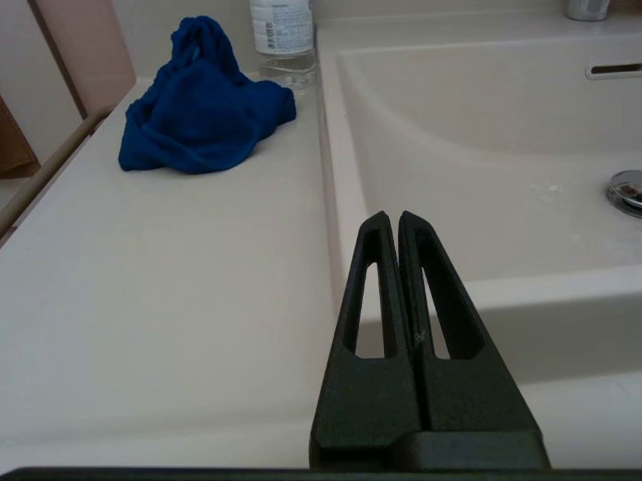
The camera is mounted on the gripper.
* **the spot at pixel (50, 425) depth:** 20.3 cm.
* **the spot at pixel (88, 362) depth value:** 22.8 cm.
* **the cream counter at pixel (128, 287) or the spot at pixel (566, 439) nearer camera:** The spot at pixel (566, 439).
